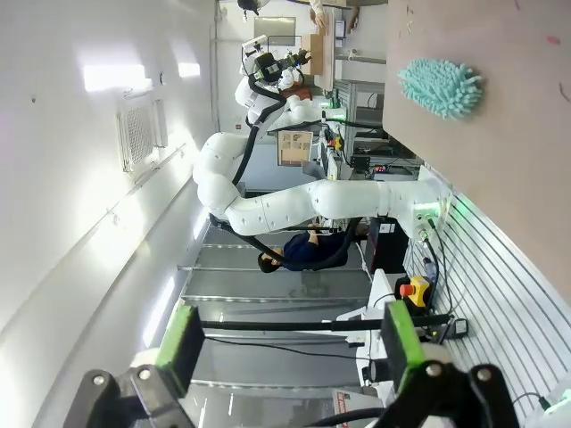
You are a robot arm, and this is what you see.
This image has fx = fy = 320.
Operator: Is the point at x=159, y=331 at a shallower depth than the point at x=361, y=15? Return JSON.
Robot: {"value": true}
Operator: What depth would a depth sensor at the camera report for the point at x=456, y=45 in meters? Return JSON.
Robot: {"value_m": 0.51}
Operator: Which lies at a shorter distance from the camera: the point at x=183, y=159 or the point at x=30, y=208? Return JSON.
Robot: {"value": "point at x=30, y=208"}
Operator: Depth to the point at x=227, y=267, please. Give it in meters. Return JSON.
Robot: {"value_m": 4.35}
Operator: Could you estimate how far the point at x=249, y=24 is from the camera in meters? Return JSON.
Robot: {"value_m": 5.27}
Operator: Estimate how far the point at x=159, y=331 lies from the point at x=183, y=159 in the physical scene. Give it in meters. Return JSON.
Robot: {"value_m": 2.17}
